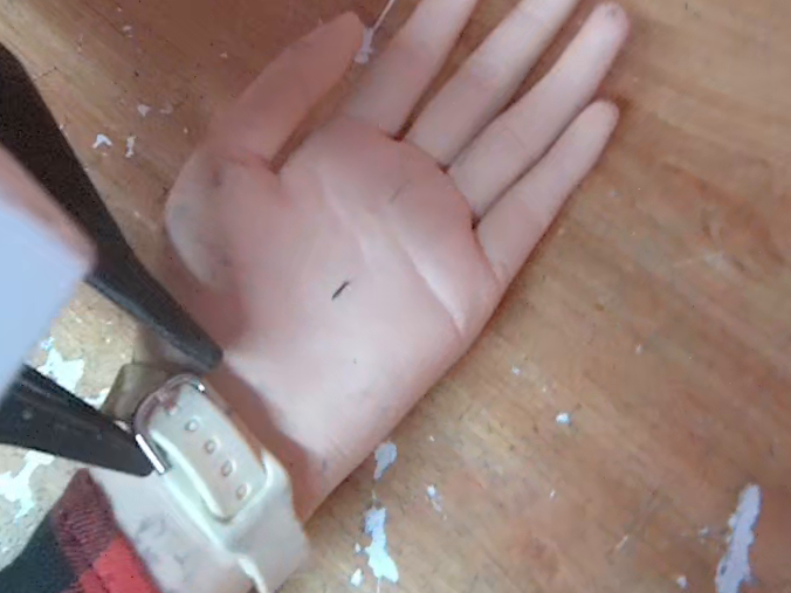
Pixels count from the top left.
The watch would vanish from the frame earliest under a pan in which direction, right or left? Format: JSON

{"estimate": "right"}

Pulling the watch toward the side edge of the photo it's closest to: left or right? Format: JSON

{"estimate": "left"}

